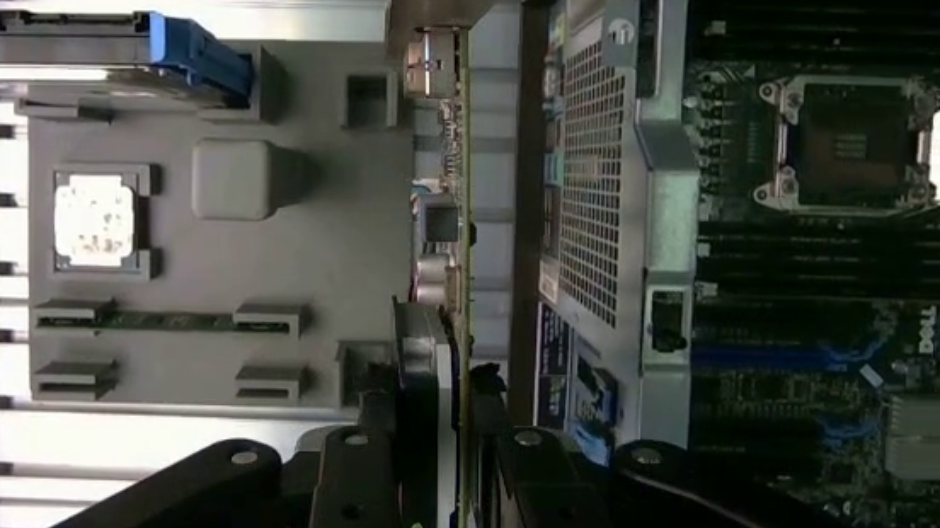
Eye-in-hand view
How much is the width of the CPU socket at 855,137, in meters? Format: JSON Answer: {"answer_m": 0.082}
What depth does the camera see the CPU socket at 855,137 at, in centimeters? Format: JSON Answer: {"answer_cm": 36.0}
